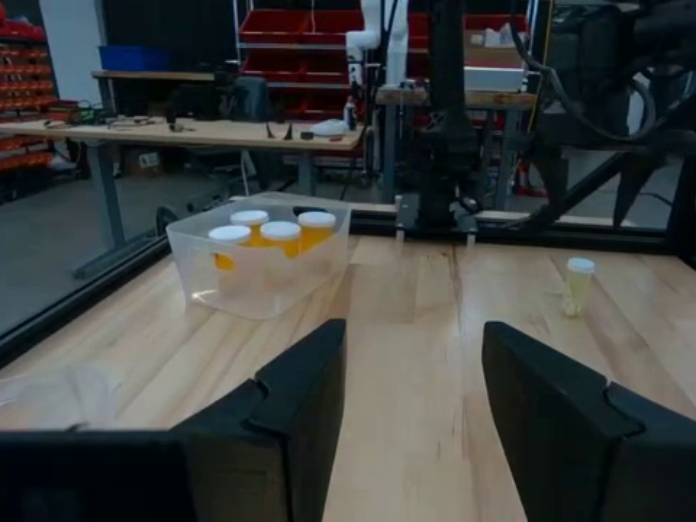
<question>How much farther from the viewer is the spot at (150,226) than the spot at (254,147) in feet? Reply in plain English.</question>
<answer>The spot at (150,226) is farther by 4.3 feet.</answer>
<question>How far away does the spot at (147,50) sit from the point where this was shot in feet? Reply in plain English.</question>
<answer>Roughly 14.7 feet from the viewpoint.</answer>
<question>Looking at this photo, what's the depth of the spot at (123,183) in feet? Reply in plain English.</question>
<answer>Around 15.5 feet.</answer>
<question>Is distance camera to the spot at (348,399) smaller than 2 feet?</question>
<answer>Yes.</answer>
<question>is the spot at (547,235) behind the spot at (55,94) depth-wise</question>
<answer>No.</answer>
<question>What's the length of the vector from the spot at (150,226) to the spot at (55,94) in feet? Reply in plain English.</question>
<answer>7.7 feet or so.</answer>
<question>The spot at (348,399) to the spot at (254,147), how far in feet? Reply in plain English.</question>
<answer>Straight line: 6.5 feet.</answer>
<question>How far would I have to move to get from the spot at (147,50) to the spot at (547,235) in a straight line in feet? Reply in plain English.</question>
<answer>About 15.6 feet apart.</answer>
